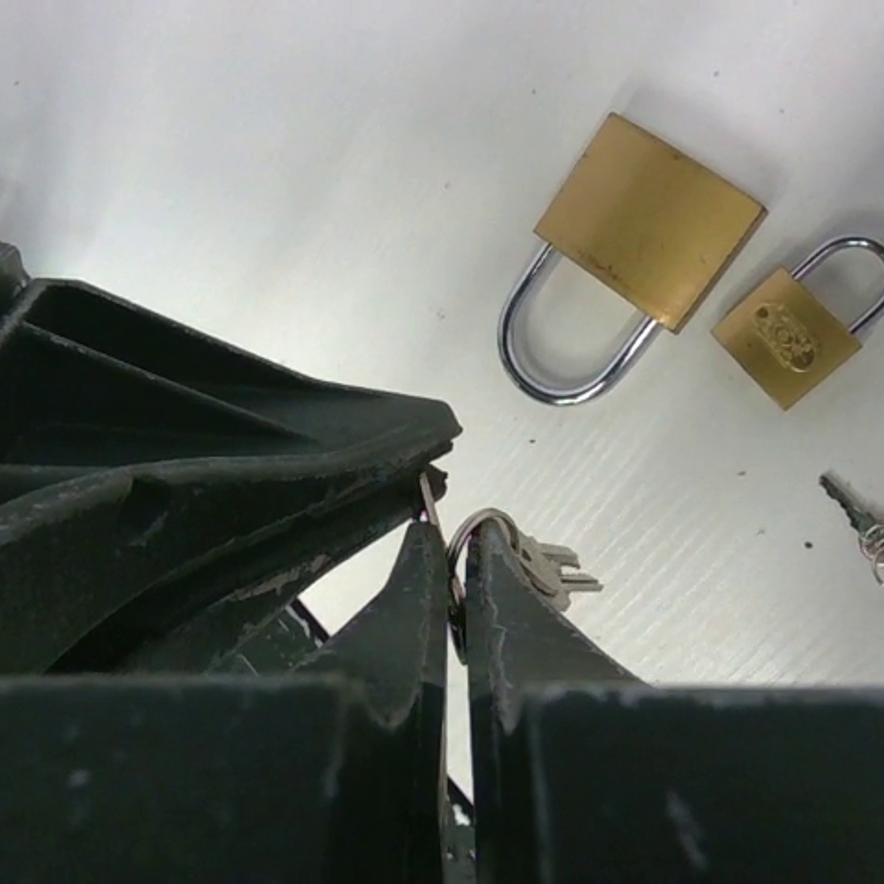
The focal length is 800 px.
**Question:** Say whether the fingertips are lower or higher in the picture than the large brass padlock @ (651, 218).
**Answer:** lower

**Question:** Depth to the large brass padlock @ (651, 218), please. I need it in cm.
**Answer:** 27.3 centimeters

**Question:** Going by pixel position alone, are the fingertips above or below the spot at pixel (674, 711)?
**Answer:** above

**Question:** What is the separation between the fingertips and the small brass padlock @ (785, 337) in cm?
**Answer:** 16.1 centimeters

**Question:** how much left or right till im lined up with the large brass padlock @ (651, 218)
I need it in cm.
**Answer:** 6.3 centimeters to the right

